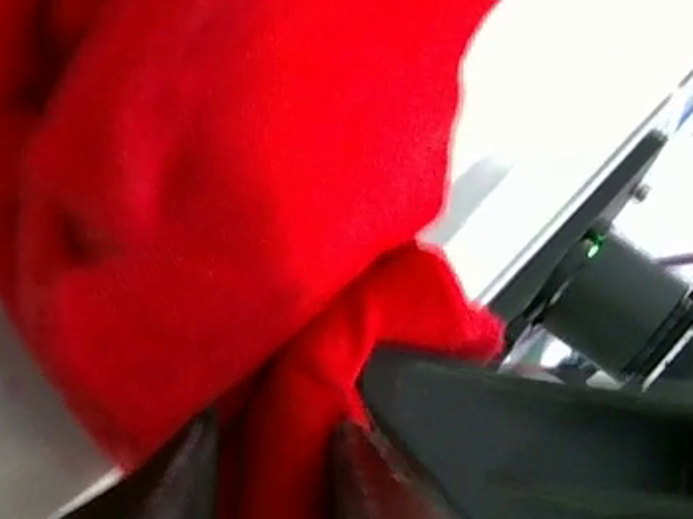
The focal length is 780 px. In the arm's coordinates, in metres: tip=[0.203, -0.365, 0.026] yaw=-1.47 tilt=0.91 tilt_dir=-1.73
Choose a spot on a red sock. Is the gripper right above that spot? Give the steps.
Red sock: pixel (230, 119)
Spot straight below the gripper: (215, 387)
Error right in the picture ≈ 0.008 m
Error up in the picture ≈ 0.072 m
Picture right, in the arm's axes = (cos(yaw), sin(yaw)) = (cos(-1.47), sin(-1.47)) = (0.101, -0.995)
Picture up, in the arm's axes = (-sin(yaw), cos(yaw)) = (0.995, 0.101)
Move = error right * picture right + error up * picture up = 0.008 * (0.101, -0.995) + 0.072 * (0.995, 0.101) = (0.072, -0.001) m
Target = tip + move = (0.203, -0.365) + (0.072, -0.001) = (0.275, -0.366) m
Length of the move = sqrt(0.072^2 + (-0.001)^2) = 0.072 m
Lined up (within 0.02 m)? 0.072 >= 0.02, so no
